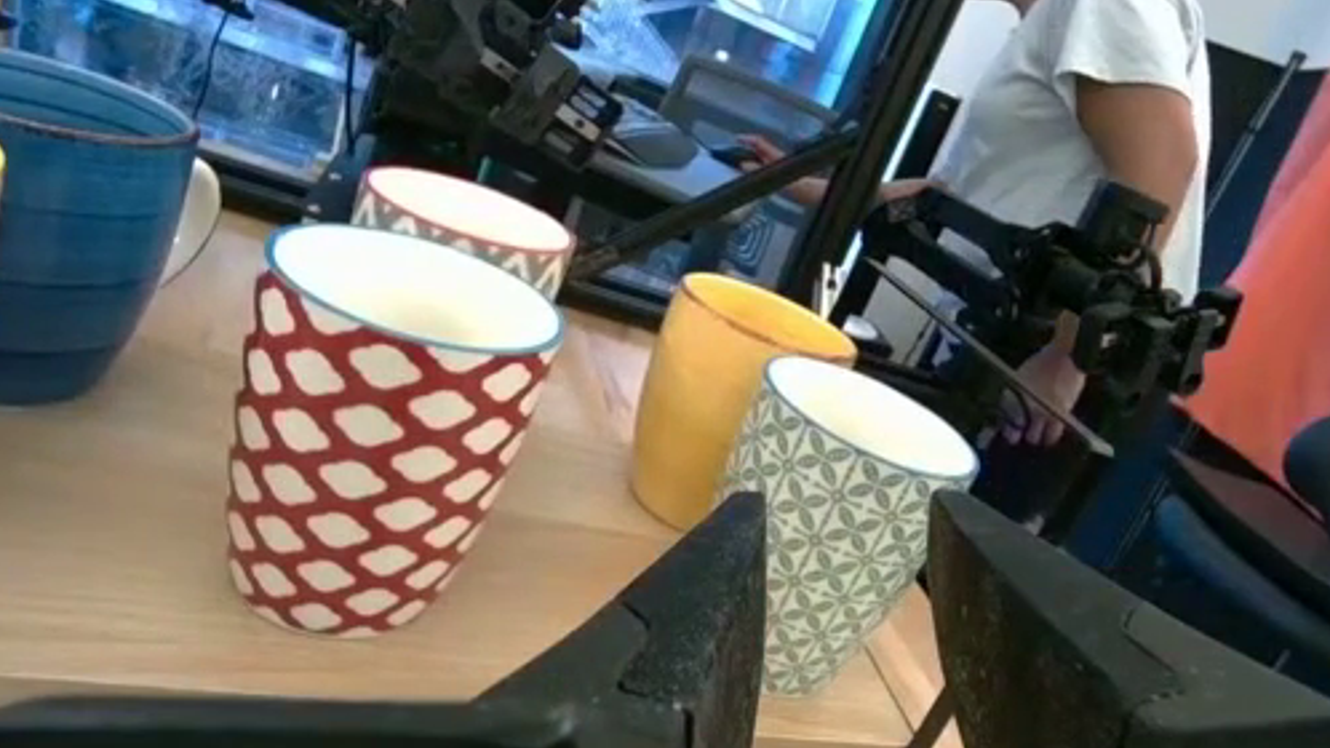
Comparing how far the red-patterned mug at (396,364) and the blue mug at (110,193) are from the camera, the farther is the blue mug.
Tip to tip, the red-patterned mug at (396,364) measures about 126 millimeters.
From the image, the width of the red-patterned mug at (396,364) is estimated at 74 millimeters.
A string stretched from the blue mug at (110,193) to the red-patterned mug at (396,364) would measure 141 millimeters.
